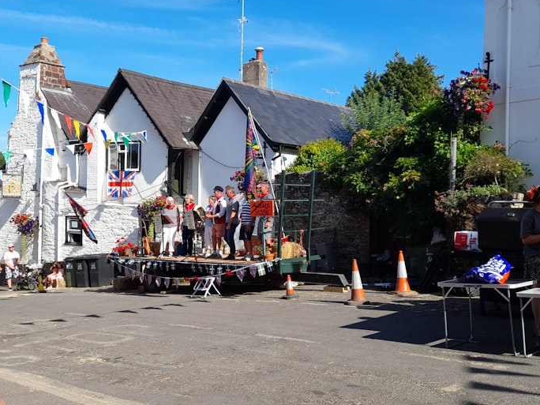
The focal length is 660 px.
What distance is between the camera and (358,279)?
1242 centimetres

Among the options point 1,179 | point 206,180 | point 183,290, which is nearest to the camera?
point 183,290

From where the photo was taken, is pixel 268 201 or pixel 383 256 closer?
pixel 268 201

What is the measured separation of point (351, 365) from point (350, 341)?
1.38m

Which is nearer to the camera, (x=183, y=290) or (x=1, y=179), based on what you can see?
(x=183, y=290)

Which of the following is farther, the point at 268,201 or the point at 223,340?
the point at 268,201

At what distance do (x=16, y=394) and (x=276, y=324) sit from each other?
4.61 m

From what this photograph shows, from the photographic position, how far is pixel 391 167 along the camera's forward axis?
1714cm

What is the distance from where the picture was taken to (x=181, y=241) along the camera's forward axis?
59.9 ft

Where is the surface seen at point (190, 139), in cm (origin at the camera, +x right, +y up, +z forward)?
(-284, 226, 2338)

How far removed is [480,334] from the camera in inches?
340

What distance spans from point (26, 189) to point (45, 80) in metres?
4.88

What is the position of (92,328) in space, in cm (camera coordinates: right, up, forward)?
(-286, -203, 1053)

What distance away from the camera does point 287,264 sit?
48.9 ft

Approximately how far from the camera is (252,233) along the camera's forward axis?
49.9 feet

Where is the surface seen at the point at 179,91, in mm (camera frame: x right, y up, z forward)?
(-3660, 4504, 26412)

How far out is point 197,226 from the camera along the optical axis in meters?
21.0

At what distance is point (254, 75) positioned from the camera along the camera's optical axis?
2663 cm

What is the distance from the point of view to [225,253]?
17.4 meters

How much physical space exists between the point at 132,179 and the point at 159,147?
1.87 m

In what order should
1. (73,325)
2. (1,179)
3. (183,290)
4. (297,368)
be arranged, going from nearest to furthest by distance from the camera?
(297,368) < (73,325) < (183,290) < (1,179)

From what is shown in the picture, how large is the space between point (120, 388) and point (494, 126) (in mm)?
11620

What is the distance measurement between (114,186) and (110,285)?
5089mm
